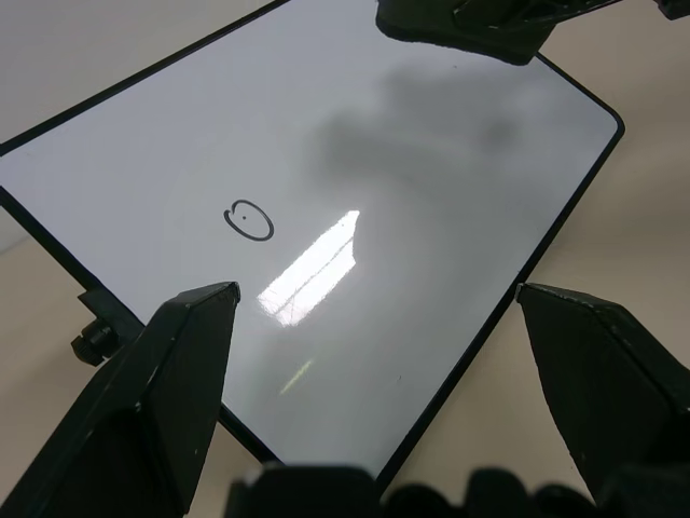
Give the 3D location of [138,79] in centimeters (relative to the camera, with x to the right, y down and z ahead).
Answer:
(-9.5, -8.8, 19.5)

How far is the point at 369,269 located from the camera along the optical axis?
183mm

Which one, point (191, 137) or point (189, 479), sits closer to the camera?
point (189, 479)

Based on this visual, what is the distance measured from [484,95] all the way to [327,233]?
135 mm

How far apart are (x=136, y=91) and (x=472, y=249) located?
172 millimetres

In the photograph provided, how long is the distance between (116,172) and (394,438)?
0.154 metres

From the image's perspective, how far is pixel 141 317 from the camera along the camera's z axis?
0.156m

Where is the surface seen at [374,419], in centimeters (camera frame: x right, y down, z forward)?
(1.2, 5.7, 15.8)

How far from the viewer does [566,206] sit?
22.3cm

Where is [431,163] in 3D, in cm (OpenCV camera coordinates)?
(4.5, -5.2, 21.3)

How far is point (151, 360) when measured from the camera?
0.065m

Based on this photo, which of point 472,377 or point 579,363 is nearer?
point 579,363

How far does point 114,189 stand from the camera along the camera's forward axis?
172 mm

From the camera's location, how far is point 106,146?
0.585 ft

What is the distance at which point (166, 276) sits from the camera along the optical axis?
163 millimetres

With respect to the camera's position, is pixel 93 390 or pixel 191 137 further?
pixel 191 137

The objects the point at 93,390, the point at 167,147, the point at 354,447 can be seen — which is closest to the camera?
the point at 93,390

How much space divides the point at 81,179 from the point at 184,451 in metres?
0.144

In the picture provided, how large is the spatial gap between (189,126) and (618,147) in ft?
0.820

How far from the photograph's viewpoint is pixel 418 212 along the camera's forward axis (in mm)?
200

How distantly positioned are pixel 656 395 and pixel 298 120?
0.602ft

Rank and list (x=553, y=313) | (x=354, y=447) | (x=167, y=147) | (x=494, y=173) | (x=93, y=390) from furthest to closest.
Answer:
(x=494, y=173) → (x=167, y=147) → (x=354, y=447) → (x=553, y=313) → (x=93, y=390)

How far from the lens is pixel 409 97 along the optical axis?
0.749ft
